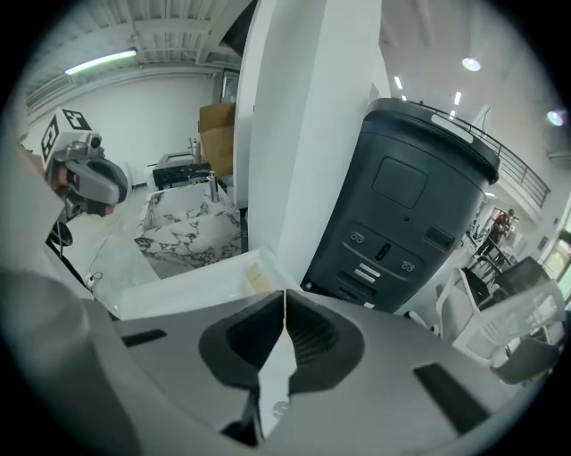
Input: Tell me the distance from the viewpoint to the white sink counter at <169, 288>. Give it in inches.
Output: 11.0in
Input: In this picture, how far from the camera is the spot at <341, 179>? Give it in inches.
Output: 15.7in
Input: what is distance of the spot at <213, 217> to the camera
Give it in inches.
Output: 20.8in
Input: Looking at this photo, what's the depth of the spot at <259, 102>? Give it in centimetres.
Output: 27.9cm
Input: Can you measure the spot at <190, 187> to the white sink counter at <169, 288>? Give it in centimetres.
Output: 68.7cm
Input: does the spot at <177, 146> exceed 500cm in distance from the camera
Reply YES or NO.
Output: NO
